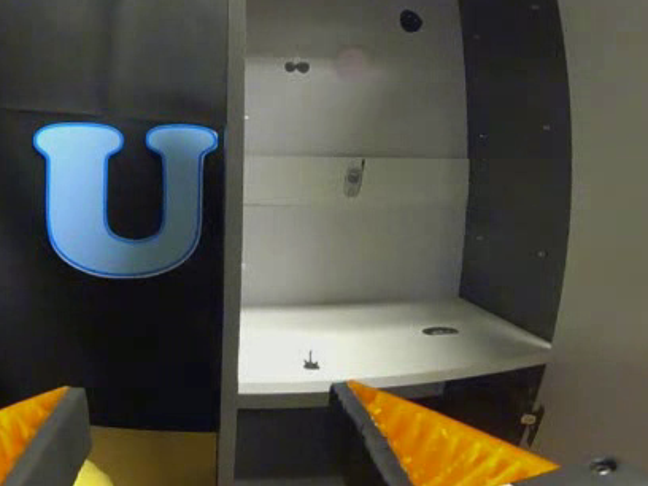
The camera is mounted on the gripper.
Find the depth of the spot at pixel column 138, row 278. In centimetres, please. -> 83.6
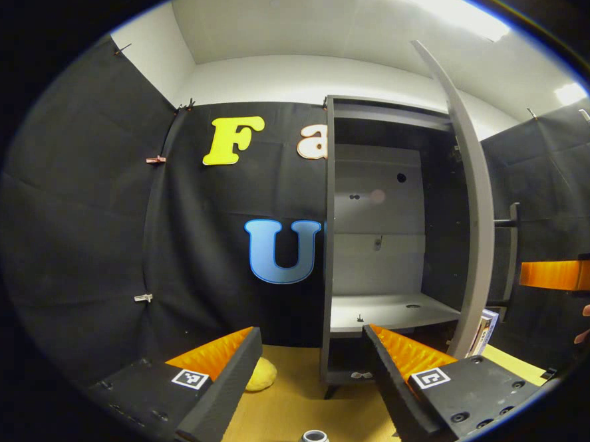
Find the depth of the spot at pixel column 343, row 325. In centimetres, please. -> 42.3
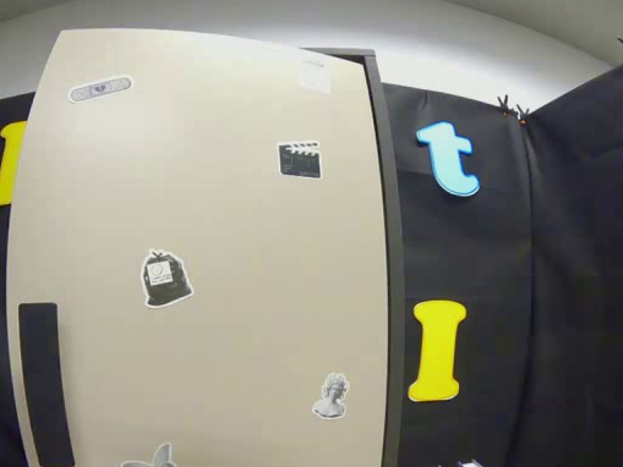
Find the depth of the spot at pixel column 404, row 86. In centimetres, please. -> 71.7
